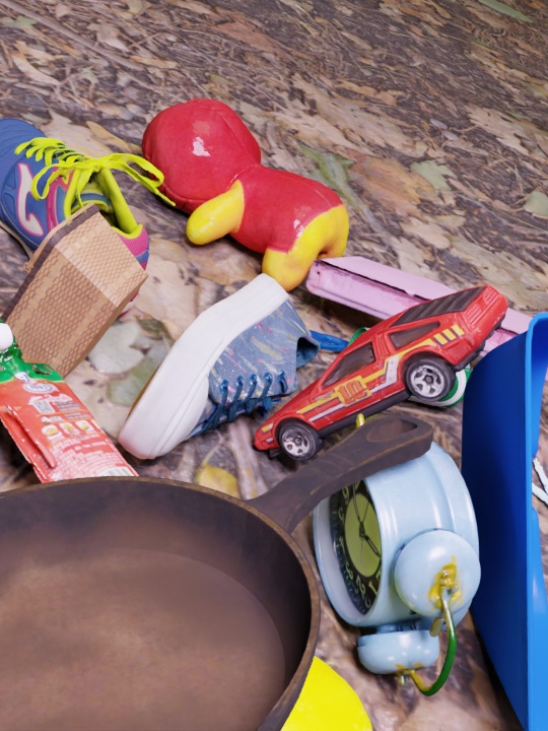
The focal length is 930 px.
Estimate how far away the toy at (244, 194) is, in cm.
85.6
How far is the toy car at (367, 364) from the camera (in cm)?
62.5
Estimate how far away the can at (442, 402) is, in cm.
76.8
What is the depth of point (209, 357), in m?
0.612
